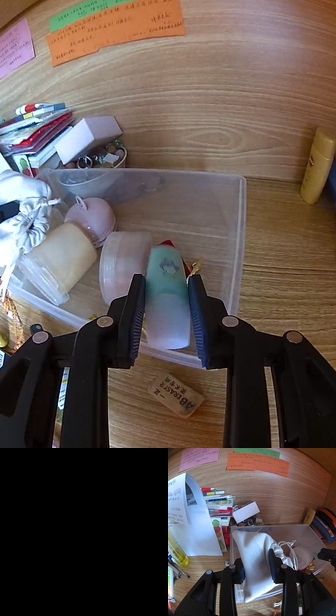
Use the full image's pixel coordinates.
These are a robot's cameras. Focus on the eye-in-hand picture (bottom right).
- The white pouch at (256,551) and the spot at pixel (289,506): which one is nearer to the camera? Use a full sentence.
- Of the two, the white pouch at (256,551) and the spot at pixel (289,506), the one nearest the camera is the white pouch at (256,551).
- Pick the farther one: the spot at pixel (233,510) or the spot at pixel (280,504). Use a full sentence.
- Between the spot at pixel (233,510) and the spot at pixel (280,504), the one lying at greater depth is the spot at pixel (280,504).
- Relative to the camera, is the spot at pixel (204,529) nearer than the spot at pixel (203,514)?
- no
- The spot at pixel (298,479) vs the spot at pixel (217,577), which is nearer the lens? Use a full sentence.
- Between the spot at pixel (298,479) and the spot at pixel (217,577), the one more in the foreground is the spot at pixel (217,577).
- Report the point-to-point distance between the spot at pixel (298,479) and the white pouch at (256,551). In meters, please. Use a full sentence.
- The distance separating the spot at pixel (298,479) and the white pouch at (256,551) is roughly 0.314 m.
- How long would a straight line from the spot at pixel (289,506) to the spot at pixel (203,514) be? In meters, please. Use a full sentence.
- As the crow flies, the spot at pixel (289,506) to the spot at pixel (203,514) is 0.319 m.
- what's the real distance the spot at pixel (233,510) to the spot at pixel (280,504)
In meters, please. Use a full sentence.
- The direct distance between the spot at pixel (233,510) and the spot at pixel (280,504) works out to 0.190 m.
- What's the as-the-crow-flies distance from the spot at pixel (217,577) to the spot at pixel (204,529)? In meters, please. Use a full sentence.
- The segment joining the spot at pixel (217,577) and the spot at pixel (204,529) has a length of 0.112 m.
